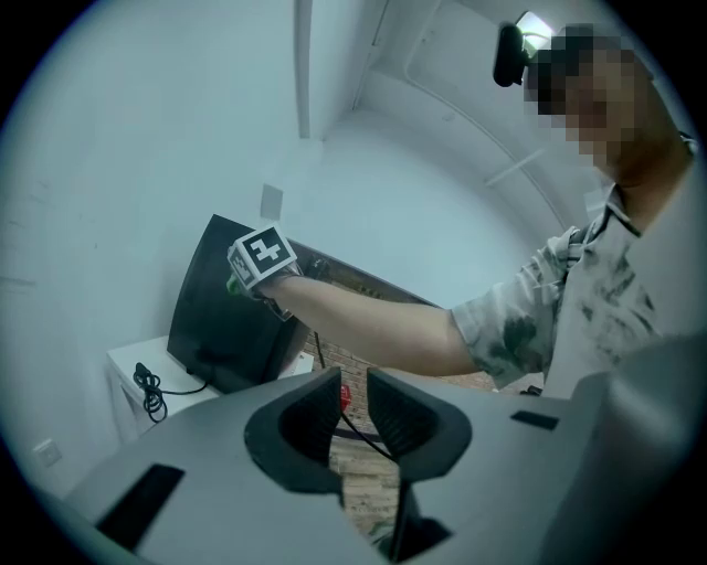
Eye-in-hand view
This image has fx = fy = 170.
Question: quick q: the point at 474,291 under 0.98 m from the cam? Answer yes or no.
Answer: no

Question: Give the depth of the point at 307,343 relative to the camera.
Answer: roughly 1.25 m

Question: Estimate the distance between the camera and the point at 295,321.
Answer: roughly 0.40 m

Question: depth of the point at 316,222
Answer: roughly 1.17 m

